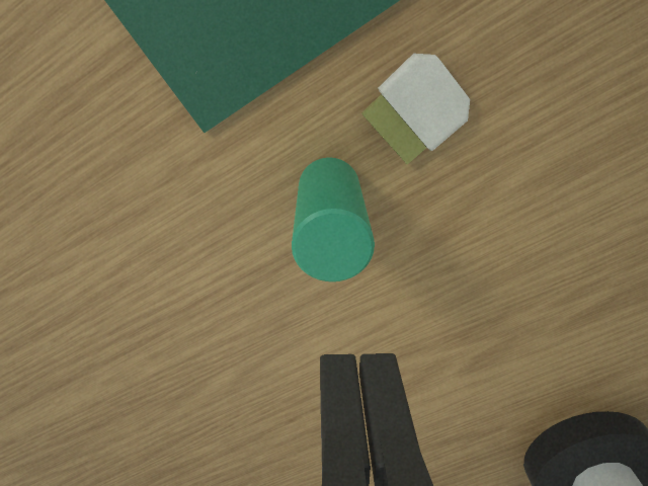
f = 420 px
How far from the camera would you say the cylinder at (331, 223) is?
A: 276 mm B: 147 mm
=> B: 147 mm
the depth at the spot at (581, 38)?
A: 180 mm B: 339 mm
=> A: 180 mm
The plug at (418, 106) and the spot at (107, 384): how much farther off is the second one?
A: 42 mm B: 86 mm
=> B: 86 mm
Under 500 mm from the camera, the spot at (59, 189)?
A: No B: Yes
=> B: Yes
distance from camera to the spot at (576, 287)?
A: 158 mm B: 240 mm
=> B: 240 mm
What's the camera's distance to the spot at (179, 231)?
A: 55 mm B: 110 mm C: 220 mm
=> C: 220 mm
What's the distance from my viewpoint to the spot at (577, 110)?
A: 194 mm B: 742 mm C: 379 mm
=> A: 194 mm
